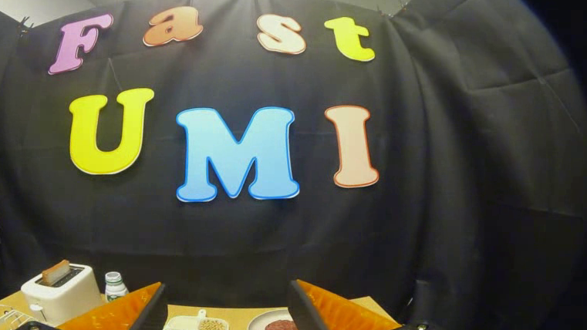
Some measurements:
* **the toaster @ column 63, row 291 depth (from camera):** 0.28 m
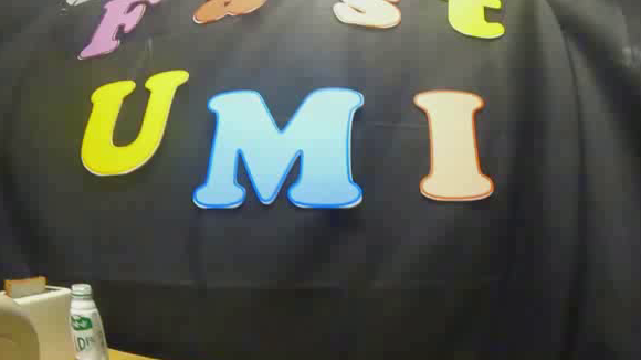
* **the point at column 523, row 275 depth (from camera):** 0.67 m
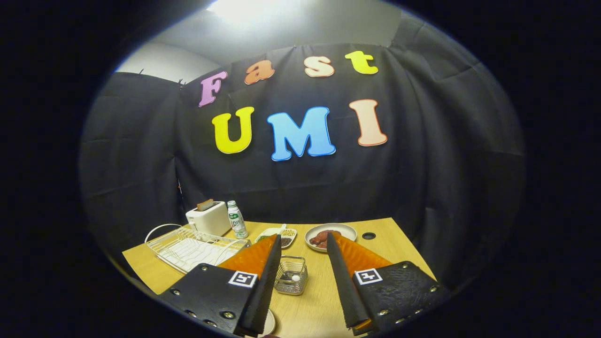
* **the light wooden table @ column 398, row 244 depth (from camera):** 0.41 m
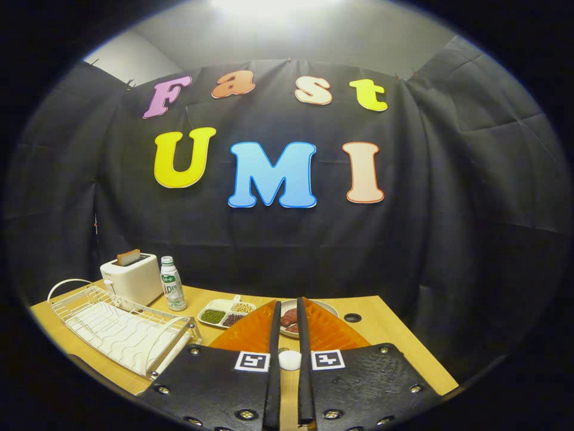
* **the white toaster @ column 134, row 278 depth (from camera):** 0.41 m
